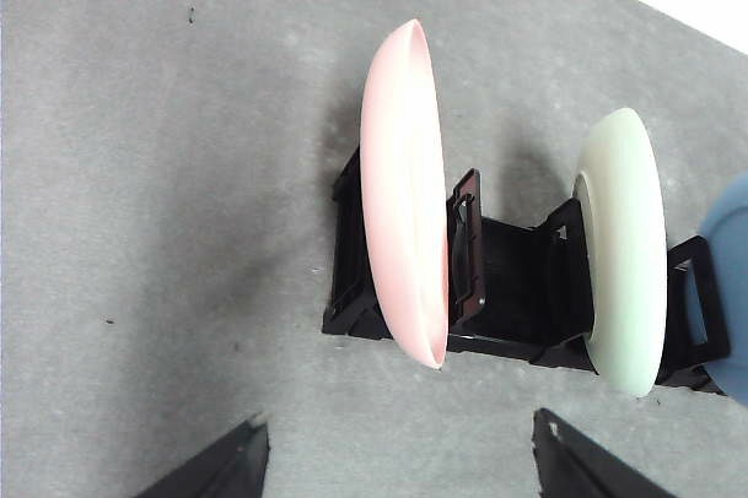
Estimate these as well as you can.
[request] On the wrist camera, does the arm need to shift up or down to be pointed dead at the pink plate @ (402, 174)? Format: JSON
[reply] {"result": "up"}
[request] how much further does the gripper need to advance to be level with the pink plate
In millimeters, please. Format: JSON
[reply] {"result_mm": 154}
